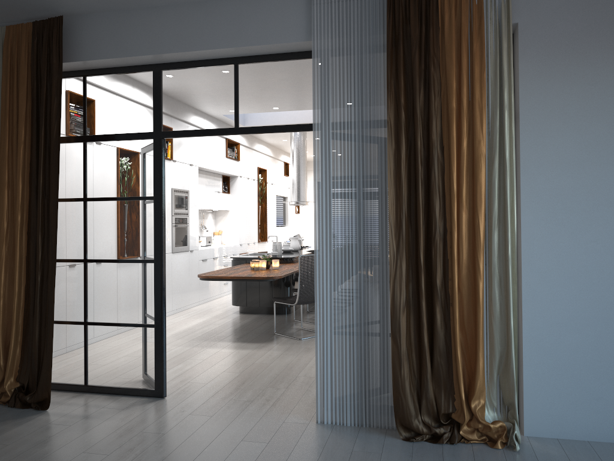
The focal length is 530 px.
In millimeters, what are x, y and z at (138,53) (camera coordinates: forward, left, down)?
(4122, 1304, -1261)

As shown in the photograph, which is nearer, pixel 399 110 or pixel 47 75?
pixel 399 110

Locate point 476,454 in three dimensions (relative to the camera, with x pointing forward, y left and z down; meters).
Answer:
(3.19, -1.02, 1.43)

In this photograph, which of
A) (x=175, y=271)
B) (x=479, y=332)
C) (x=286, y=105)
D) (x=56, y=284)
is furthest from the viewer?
(x=175, y=271)

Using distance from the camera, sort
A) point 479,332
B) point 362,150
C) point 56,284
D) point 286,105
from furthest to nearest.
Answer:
point 56,284 > point 286,105 > point 362,150 > point 479,332

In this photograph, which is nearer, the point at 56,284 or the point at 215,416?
the point at 215,416

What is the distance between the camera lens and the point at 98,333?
443cm

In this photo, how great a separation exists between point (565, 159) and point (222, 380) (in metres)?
3.32

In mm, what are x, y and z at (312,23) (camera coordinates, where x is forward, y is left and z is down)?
(3782, -41, -1371)

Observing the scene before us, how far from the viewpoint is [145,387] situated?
14.2 feet

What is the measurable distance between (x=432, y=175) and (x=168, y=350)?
150 inches

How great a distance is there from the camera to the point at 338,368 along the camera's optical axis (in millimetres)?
3704

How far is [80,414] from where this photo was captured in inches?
155

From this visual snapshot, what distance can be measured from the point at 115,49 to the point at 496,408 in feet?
12.5

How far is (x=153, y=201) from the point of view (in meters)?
4.31

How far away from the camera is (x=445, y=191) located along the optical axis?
11.5ft

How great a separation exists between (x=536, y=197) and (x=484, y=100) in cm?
72

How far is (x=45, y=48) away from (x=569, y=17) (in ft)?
12.6

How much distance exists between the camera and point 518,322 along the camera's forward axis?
11.9 ft

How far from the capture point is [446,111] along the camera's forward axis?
3531 mm

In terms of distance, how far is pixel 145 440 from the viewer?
3442mm

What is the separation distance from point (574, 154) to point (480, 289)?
3.47 feet

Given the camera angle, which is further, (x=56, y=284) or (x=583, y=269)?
(x=56, y=284)
